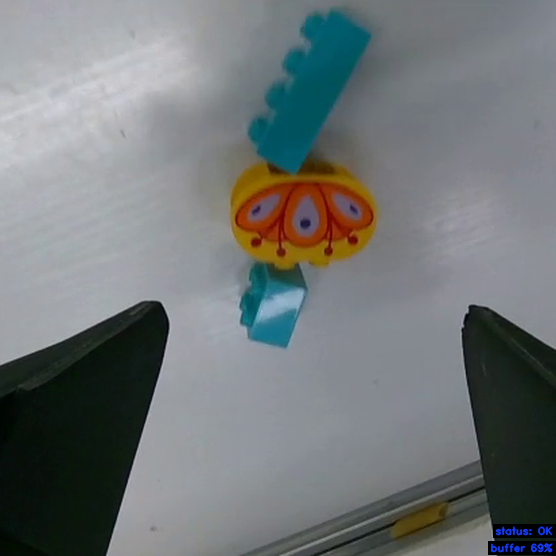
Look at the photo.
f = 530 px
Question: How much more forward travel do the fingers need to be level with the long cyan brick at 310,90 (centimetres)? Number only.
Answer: 10.0

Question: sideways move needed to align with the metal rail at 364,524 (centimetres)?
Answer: 3.0 to the right

